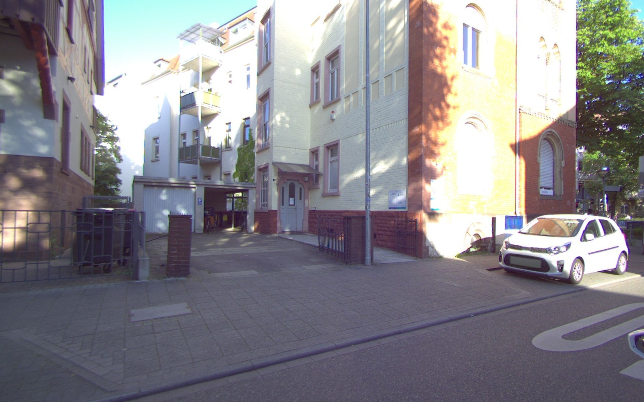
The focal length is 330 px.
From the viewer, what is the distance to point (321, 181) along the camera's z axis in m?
15.4

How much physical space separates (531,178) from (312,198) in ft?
30.6

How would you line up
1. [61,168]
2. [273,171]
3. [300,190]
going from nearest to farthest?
1. [61,168]
2. [273,171]
3. [300,190]

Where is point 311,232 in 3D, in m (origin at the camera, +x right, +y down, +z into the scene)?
(-0.59, 1.26, 15.02)

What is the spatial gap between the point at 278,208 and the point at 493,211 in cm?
928

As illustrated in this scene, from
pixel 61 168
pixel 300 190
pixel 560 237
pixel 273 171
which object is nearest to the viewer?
pixel 560 237

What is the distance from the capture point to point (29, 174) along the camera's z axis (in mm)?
8107

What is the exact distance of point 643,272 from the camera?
843cm

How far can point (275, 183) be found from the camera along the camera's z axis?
15.6 m

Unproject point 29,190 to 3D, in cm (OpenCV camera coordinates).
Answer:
(-724, -31, 809)

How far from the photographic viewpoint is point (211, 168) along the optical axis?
27.5 metres

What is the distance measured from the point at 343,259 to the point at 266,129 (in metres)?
9.23

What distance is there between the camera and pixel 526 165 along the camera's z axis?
12.9 meters

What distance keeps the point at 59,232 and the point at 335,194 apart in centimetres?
961

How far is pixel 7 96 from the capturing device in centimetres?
791

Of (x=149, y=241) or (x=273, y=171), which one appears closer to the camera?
(x=149, y=241)

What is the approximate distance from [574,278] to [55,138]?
13.3 meters

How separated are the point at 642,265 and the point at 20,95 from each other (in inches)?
672

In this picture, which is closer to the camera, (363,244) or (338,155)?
(363,244)

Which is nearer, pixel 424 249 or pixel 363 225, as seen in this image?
pixel 363 225

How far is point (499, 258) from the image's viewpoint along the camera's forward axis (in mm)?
8203

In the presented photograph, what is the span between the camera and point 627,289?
6.51 m

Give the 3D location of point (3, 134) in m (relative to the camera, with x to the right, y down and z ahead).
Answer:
(-7.64, -1.58, 7.86)
